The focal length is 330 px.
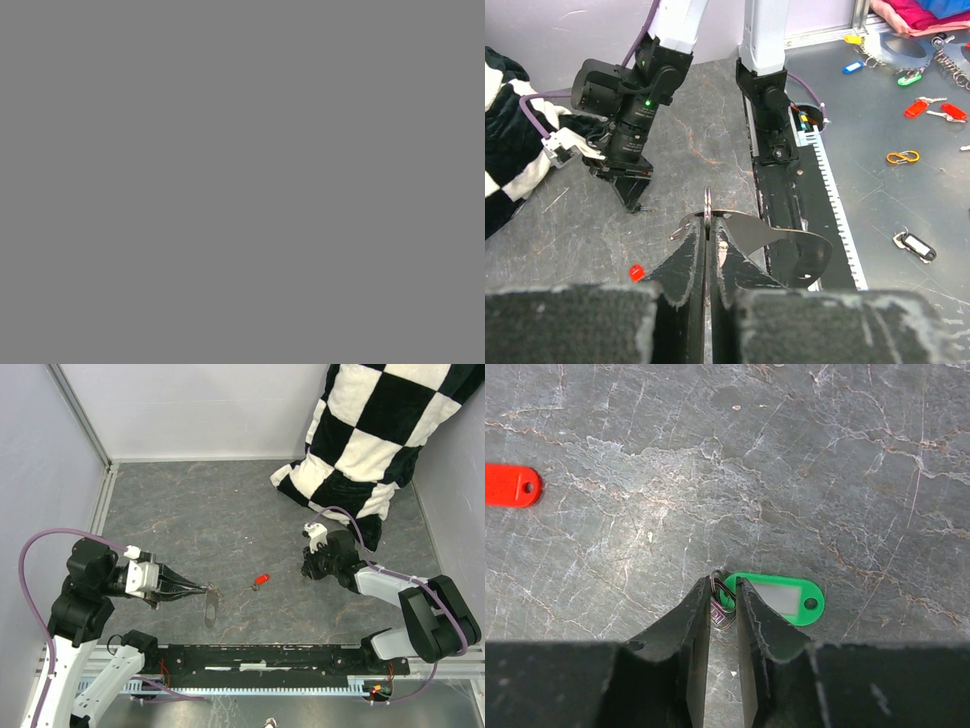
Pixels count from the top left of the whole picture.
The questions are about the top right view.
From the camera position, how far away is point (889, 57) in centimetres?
72.6

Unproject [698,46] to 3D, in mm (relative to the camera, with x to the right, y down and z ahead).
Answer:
(-75, -343, 821)

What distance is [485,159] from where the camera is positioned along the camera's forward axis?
53.4 cm

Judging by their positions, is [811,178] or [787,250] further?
[811,178]

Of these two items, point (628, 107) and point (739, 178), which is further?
point (739, 178)

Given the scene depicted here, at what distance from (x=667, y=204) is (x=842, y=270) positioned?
30.4 cm

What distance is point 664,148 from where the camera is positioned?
66.8cm

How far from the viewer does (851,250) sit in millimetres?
487

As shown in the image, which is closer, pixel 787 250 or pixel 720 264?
pixel 720 264

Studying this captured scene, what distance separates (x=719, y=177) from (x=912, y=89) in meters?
0.42

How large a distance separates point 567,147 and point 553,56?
52.4 centimetres

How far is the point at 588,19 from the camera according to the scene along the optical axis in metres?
0.76

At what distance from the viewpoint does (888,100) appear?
65.4 cm

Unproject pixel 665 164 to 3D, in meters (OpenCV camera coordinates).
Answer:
(-0.124, -0.035, 0.643)

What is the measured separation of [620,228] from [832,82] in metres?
0.52

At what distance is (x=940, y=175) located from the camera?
0.54 m

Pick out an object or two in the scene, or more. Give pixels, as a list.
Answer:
- keyring [787,246]

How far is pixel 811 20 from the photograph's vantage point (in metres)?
0.81
